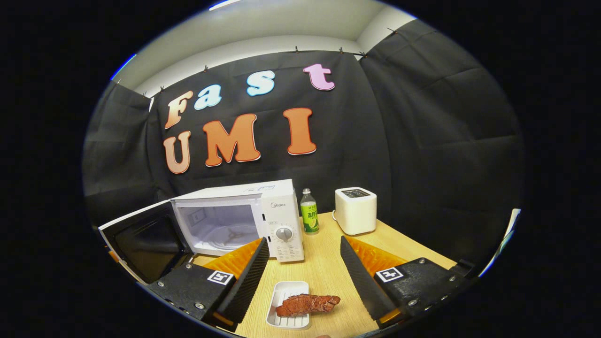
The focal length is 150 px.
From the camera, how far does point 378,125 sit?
871mm

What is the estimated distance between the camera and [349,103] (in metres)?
0.859

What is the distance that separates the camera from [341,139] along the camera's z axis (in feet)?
2.830

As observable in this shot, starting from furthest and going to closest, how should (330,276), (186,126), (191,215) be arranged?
(186,126) > (191,215) > (330,276)

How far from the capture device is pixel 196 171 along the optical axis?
0.830 m

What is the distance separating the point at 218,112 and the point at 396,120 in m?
1.166

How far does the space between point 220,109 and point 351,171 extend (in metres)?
0.961

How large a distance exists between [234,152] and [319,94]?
0.675 meters

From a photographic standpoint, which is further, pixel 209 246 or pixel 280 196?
pixel 209 246

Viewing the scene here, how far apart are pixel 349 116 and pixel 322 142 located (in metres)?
0.269

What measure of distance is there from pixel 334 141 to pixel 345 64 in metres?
0.771

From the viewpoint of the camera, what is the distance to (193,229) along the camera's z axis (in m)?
0.438

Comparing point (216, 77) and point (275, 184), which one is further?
point (216, 77)

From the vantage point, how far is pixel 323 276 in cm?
29.8

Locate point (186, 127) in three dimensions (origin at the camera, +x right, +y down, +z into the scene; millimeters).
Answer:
(-826, -362, 797)

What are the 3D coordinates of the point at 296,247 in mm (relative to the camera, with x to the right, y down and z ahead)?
(-15, 231, 365)

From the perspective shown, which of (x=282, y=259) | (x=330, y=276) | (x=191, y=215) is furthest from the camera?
(x=191, y=215)

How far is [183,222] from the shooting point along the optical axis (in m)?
0.387

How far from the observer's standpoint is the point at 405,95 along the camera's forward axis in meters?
0.645

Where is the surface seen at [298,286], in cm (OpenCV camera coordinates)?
(-0.7, 30.5, 25.7)

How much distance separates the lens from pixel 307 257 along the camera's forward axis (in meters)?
0.404

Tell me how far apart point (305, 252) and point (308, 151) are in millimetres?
607
